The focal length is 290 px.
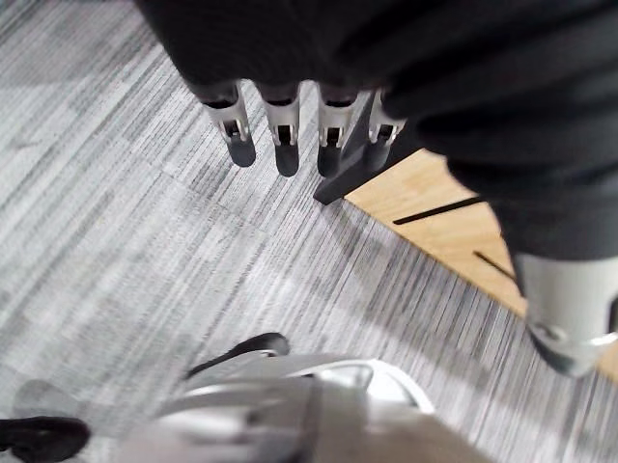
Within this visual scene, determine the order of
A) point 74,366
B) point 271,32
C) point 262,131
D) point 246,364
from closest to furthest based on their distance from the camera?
point 271,32, point 246,364, point 74,366, point 262,131

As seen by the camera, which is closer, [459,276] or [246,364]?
[246,364]

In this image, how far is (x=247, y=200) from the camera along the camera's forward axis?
546 mm

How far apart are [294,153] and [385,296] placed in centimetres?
49.3

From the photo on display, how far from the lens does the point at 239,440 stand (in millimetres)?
162

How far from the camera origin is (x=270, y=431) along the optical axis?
0.538ft

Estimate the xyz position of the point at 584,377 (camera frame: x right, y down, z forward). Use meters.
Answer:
(0.679, 0.348, 0.737)

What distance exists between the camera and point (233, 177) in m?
0.544

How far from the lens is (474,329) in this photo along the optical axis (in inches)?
25.64

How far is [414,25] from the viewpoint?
0.046m

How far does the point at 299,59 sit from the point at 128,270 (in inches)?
20.44

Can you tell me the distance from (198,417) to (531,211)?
196mm

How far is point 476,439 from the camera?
0.612 metres

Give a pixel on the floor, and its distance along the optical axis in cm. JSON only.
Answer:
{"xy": [146, 241], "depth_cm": 48.9}

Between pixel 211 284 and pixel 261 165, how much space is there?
0.239 metres

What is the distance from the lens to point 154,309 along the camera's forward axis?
0.477m

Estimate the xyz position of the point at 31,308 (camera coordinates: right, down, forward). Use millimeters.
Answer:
(-428, 101, 435)

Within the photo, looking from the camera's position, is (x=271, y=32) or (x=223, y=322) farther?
(x=223, y=322)
